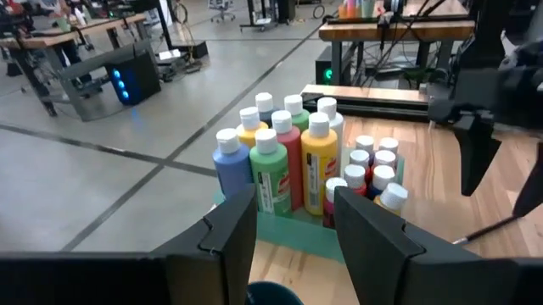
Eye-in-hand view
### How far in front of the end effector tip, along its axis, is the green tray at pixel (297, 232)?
208 millimetres

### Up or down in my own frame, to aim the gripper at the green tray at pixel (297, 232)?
down

